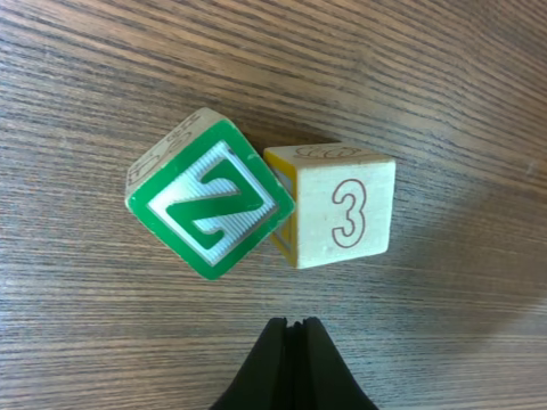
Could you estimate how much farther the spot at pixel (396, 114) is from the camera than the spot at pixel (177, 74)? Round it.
1in.
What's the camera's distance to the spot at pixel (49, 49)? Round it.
4in.
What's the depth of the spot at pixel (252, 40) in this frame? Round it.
4in.
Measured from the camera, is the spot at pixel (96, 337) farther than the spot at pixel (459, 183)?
No.
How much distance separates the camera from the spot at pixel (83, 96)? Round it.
4in.
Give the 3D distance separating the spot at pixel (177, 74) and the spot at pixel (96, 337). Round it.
3in.
